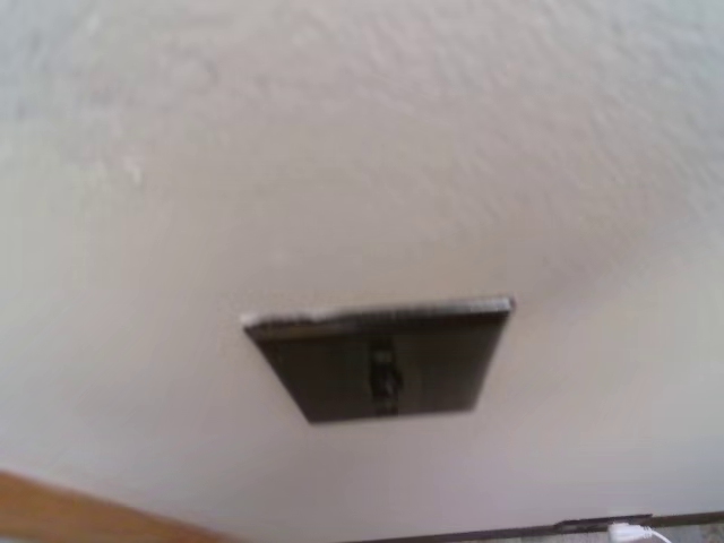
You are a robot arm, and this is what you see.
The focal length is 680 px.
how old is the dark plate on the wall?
can't tell from a photo
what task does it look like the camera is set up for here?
Probably approaching or operating the dark plate on the wall, though no action is clearly visible.
Give me the range from the camera to the surface at (151, 187). I need it in centimetres.
approx. 12.7 cm
Depth estimate for the surface at (675, 259), please. I need it in centimetres.
approx. 16.5 cm
Of the two, the surface at (279, 397) and the switch located at (384, 360), which one is farther back?
the surface at (279, 397)
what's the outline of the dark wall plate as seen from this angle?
It looks like a trapezoid, wider at the top than at the bottom.
The surface at (389, 354) nearer to the lens than the surface at (434, 232)? (Y/N)
N
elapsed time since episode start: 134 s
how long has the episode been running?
134 s
